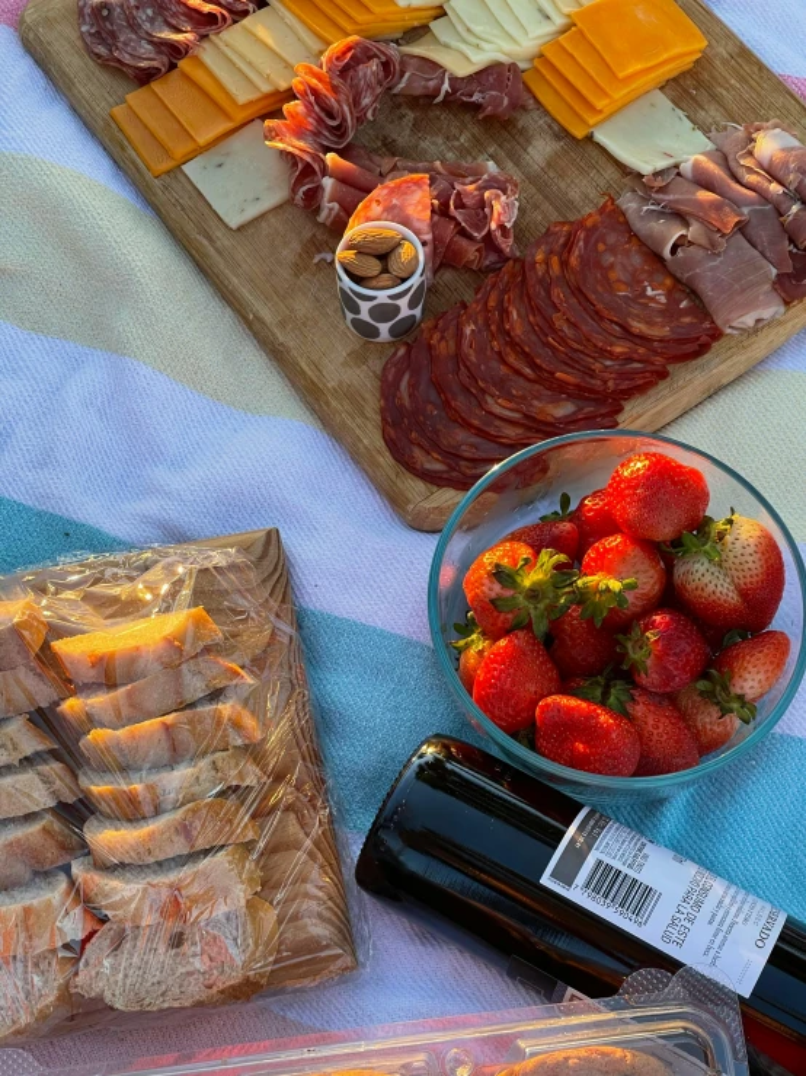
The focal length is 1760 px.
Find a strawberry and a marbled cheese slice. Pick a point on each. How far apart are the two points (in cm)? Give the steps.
Strawberry: pixel (646, 724), depth ≈ 66.8 cm
Marbled cheese slice: pixel (651, 134), depth ≈ 83.7 cm
Difference in the image plane ≈ 26.3 cm
Depth difference = 83.7 - 66.8 = 16.9 cm
Straight-line distance = sqrt(difference in the image plane^2 + depth difference^2) = sqrt(26.3^2 + 16.9^2) = 31.3 cm
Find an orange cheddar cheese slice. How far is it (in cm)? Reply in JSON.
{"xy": [604, 72], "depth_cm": 83.3}
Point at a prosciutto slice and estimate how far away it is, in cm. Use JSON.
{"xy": [467, 89], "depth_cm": 84.3}
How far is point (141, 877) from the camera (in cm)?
65.5
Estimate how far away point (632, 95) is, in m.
0.839
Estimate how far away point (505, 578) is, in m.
0.668
